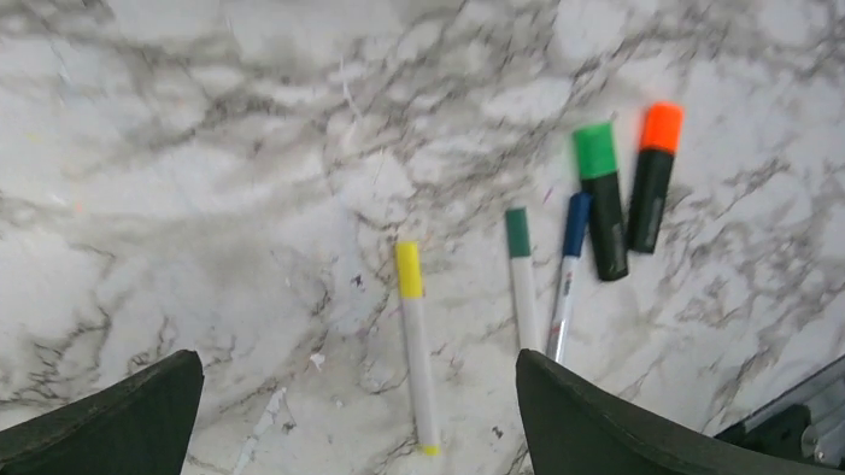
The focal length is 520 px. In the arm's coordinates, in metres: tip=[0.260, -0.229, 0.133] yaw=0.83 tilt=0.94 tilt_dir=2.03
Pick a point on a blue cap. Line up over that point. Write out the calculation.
Blue cap: pixel (579, 211)
Going straight down, the gripper lands at: (257, 329)
Offset right in the image ≈ 0.206 m
Offset up in the image ≈ 0.069 m
Image right, in the arm's axes = (cos(yaw), sin(yaw)) = (cos(0.83), sin(0.83)) = (0.675, 0.738)
Image up, in the arm's axes = (-sin(yaw), cos(yaw)) = (-0.738, 0.675)
Move = offset right * image right + offset up * image up = 0.206 * (0.675, 0.738) + 0.069 * (-0.738, 0.675) = (0.088, 0.199) m
Target = tip + move = (0.260, -0.229) + (0.088, 0.199) = (0.348, -0.030) m
Length of the move = sqrt(0.088^2 + 0.199^2) = 0.218 m
Lined up before moving (within 0.02 m)? 0.218 >= 0.02, so no
